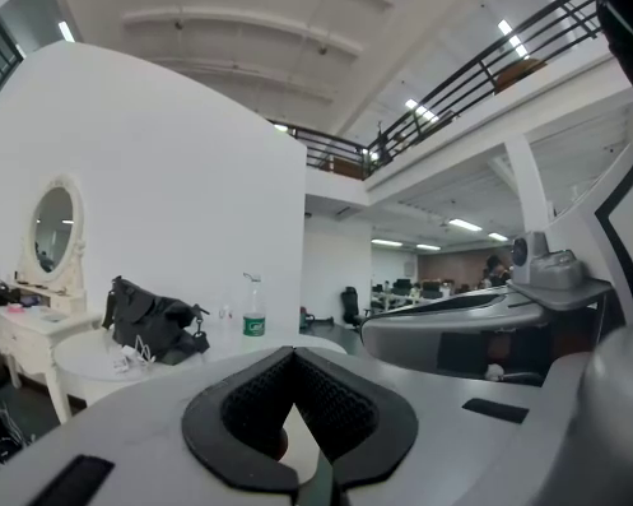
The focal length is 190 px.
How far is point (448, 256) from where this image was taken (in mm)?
6376

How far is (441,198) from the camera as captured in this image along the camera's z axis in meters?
3.50

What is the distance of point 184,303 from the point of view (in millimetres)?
516

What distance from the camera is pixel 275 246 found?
1171mm

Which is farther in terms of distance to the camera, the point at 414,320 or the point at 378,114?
the point at 378,114

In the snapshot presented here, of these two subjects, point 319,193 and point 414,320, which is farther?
point 319,193

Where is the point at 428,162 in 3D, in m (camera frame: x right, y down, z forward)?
(1.497, -1.178, 2.280)

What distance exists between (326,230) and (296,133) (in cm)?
214.3

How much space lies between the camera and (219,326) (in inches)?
31.31

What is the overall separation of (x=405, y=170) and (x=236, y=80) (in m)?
4.43

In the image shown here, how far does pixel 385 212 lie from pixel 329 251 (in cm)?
148.6

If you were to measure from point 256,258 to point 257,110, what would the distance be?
4.91 meters

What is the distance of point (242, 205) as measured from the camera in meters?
1.11

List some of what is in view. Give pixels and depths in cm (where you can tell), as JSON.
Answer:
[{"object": "freestanding white curved partition wall", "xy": [157, 171], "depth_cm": 90.5}, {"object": "oval mirror", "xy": [56, 230]}]

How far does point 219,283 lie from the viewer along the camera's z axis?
1.01 meters

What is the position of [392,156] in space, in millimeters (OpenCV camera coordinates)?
(1495, -1844, 3428)

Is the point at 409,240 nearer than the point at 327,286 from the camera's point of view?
No

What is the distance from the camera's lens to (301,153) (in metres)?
1.33
